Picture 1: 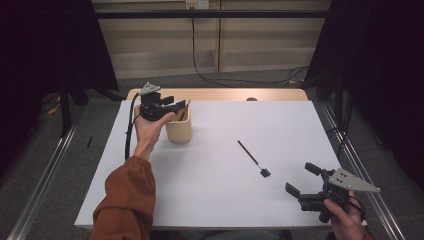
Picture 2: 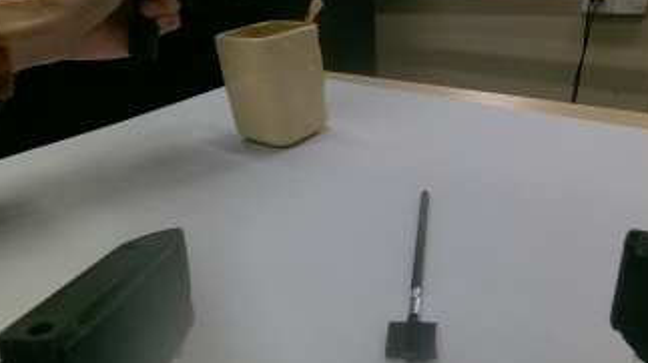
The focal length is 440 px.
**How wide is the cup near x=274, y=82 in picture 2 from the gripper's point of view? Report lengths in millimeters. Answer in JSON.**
{"estimate_mm": 97}

